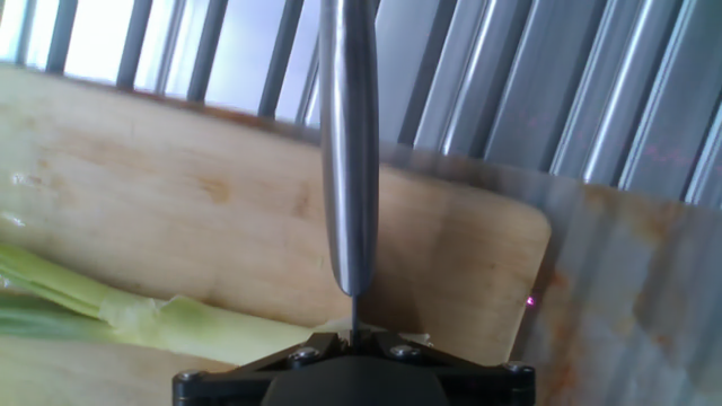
Input: In this picture, how far from the camera is pixel (68, 334)?
1. 0.73 meters
2. 1.17 meters
3. 0.46 meters
4. 0.28 meters
Output: 4.
Input: Can you tell how far pixel (565, 61) is from the camera?
1. 0.51 meters
2. 0.28 meters
3. 0.94 meters
Output: 2.
Input: Estimate depth: pixel (394, 171).
1. 0.10 meters
2. 0.46 meters
3. 0.27 meters
4. 0.16 meters
Output: 3.
Input: What's the camera's distance to pixel (320, 182)?
1. 0.27 meters
2. 0.15 meters
3. 0.95 meters
4. 0.51 meters
Output: 1.
Input: How far is pixel (35, 129) from me, looking through this camera?
1. 0.86 meters
2. 0.48 meters
3. 0.27 meters
Output: 3.
